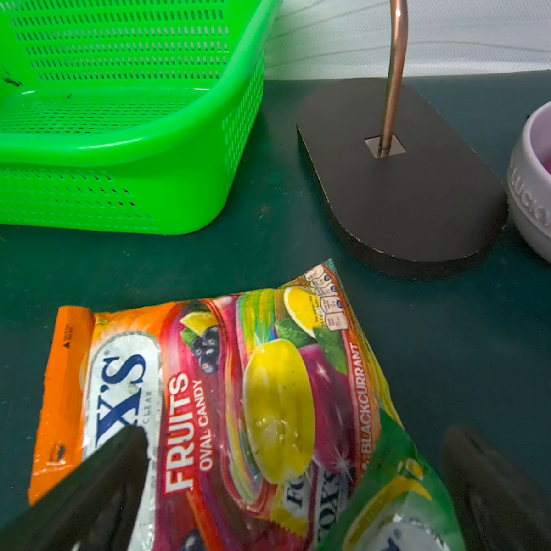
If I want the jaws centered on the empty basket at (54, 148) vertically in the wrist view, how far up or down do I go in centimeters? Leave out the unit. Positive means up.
6.9

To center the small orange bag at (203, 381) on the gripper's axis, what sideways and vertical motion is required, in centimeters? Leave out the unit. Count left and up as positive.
4.3, -2.1

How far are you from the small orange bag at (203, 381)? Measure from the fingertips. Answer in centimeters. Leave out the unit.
6.7

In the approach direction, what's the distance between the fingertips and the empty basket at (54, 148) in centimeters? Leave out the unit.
11.1

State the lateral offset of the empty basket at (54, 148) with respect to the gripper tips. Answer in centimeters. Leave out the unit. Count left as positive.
12.7

